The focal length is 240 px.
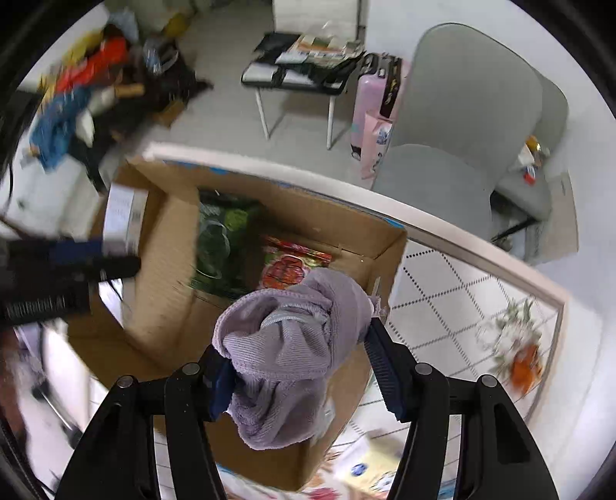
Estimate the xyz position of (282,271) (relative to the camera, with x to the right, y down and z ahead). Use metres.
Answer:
(-0.024, 0.012, 0.254)

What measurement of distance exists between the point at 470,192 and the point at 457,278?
1.665 ft

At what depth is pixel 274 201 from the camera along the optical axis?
8.70 inches

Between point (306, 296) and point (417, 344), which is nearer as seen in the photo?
point (306, 296)

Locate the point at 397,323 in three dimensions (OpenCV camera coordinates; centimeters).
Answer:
(11.3, 7.7, 26.7)

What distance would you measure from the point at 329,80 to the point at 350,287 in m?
0.898

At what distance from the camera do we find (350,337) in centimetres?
9.7

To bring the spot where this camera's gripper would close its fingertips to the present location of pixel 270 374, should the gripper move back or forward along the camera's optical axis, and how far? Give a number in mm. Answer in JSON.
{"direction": "back", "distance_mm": 49}

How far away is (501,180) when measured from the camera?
57.3 centimetres

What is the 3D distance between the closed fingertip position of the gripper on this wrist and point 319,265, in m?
0.132

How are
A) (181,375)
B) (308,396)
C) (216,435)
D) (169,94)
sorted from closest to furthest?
(181,375), (308,396), (216,435), (169,94)

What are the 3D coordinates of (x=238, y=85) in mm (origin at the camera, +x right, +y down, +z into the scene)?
(-474, -1234, 1290)

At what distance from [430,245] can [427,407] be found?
10.62 inches

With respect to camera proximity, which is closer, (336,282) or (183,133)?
(336,282)

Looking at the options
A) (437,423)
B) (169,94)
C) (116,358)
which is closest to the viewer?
(437,423)

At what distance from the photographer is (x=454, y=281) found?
27.0cm

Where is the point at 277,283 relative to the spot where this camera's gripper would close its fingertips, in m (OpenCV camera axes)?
(-0.031, -0.012, 0.122)

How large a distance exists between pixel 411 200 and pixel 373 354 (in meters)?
0.606

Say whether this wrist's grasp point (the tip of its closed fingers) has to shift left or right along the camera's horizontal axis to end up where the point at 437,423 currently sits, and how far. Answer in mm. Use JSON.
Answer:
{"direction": "right", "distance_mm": 35}

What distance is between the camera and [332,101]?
828 mm

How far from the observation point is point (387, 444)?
23.6 cm

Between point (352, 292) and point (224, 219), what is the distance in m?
0.177

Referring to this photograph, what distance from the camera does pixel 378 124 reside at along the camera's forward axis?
723 millimetres

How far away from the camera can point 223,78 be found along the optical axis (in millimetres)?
1329

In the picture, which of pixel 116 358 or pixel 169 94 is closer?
pixel 116 358

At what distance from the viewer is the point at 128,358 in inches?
9.32
